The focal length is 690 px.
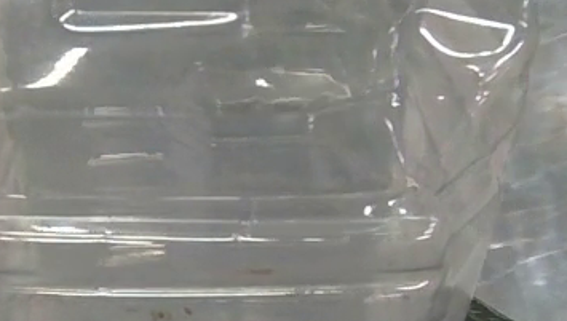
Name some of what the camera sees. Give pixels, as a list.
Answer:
- large clear plastic bottle (221, 131)

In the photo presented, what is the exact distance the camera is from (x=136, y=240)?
81 millimetres

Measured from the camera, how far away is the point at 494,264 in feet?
0.91

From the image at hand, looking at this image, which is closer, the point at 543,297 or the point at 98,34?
the point at 98,34

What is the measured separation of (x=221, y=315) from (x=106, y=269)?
0.052 feet

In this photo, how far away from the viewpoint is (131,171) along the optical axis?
3.14 inches

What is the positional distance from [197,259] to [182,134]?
1.5cm

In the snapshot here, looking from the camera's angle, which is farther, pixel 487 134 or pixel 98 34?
pixel 487 134

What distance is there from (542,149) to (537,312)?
6.3 centimetres

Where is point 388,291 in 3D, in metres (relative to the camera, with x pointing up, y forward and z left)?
(-0.017, 0.088, -0.013)

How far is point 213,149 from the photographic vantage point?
0.08m

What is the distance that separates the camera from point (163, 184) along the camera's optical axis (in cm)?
8.0

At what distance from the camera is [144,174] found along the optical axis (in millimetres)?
80

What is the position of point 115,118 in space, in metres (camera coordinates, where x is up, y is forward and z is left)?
(0.005, 0.080, 0.020)

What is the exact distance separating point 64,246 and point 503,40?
247mm

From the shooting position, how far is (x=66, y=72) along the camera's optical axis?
79mm

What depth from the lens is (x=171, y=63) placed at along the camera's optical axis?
0.08 m

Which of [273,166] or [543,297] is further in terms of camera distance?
[543,297]
